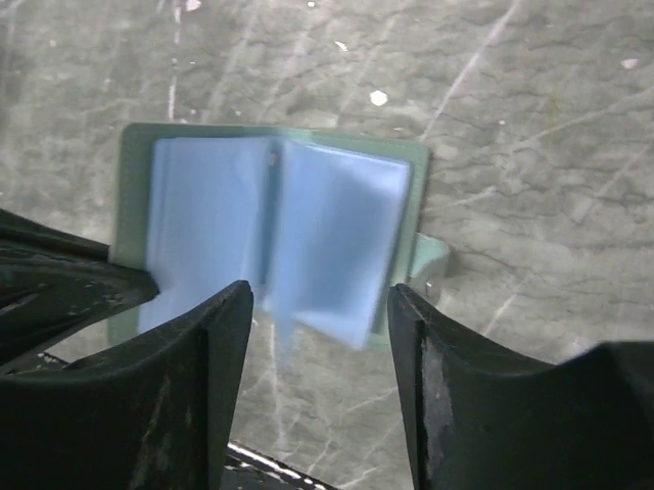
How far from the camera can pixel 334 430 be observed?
0.23m

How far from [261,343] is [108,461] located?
0.18 meters

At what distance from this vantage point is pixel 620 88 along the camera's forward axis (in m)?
0.15

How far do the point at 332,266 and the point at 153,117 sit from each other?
13.5cm

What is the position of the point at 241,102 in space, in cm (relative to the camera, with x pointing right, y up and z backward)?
(-4.9, 7.3, -20.9)

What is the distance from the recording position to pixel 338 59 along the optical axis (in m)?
0.19

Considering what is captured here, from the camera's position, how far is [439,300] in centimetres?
19.5

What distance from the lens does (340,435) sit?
232 mm

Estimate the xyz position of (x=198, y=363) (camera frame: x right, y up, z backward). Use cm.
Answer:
(-3.2, -2.9, -9.4)

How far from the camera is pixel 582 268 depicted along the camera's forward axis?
0.17 meters

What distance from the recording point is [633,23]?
148mm

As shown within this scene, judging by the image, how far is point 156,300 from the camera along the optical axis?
17.1 centimetres

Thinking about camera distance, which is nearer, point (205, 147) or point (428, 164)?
point (205, 147)

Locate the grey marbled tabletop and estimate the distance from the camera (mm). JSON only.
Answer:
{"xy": [531, 123], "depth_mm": 166}

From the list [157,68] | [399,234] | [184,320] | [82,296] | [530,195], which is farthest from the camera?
[157,68]

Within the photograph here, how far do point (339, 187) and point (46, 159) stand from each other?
20.9 cm

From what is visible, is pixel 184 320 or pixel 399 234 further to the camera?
pixel 399 234
